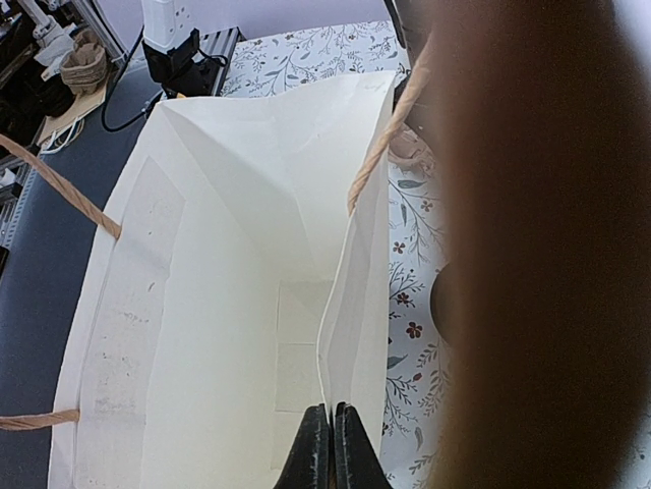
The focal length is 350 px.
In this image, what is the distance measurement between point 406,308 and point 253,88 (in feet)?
1.40

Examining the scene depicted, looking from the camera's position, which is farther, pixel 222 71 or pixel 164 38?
pixel 222 71

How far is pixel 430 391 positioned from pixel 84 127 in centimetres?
79.2

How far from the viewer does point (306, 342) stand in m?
0.34

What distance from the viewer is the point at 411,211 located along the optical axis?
395mm

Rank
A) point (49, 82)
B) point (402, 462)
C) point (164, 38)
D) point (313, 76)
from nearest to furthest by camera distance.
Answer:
point (402, 462) < point (164, 38) < point (313, 76) < point (49, 82)

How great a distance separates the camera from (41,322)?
417 mm

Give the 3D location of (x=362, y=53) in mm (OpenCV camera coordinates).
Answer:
(61, -321, 530)

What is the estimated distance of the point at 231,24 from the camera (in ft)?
2.08

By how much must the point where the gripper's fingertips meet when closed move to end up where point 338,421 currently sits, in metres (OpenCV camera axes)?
(0.002, -0.006, -0.012)

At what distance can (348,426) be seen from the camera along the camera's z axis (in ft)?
0.26

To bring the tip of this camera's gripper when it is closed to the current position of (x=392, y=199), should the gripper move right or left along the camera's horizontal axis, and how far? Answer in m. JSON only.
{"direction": "right", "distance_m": 0.076}

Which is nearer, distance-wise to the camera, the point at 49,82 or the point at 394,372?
the point at 394,372

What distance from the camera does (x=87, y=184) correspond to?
1.688 ft

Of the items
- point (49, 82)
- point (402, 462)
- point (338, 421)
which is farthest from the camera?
point (49, 82)

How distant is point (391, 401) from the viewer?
1.032 ft

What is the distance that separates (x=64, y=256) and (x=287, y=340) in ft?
1.37

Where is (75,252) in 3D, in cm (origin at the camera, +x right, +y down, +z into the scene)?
(-40.5, 1.6, 45.8)

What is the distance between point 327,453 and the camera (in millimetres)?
72

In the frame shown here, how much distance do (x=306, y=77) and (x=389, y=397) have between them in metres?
0.48

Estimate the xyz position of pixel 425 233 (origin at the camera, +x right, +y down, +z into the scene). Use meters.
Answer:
(0.111, -0.010, 0.380)

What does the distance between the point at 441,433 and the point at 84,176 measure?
0.68 meters

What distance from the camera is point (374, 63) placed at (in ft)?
1.68

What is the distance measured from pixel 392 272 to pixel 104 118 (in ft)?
2.13

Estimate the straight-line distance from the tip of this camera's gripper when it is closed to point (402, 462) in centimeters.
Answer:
26.2

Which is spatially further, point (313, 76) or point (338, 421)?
point (313, 76)

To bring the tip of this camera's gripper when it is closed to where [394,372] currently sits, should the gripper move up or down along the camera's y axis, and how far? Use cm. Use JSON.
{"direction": "down", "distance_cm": 7.7}
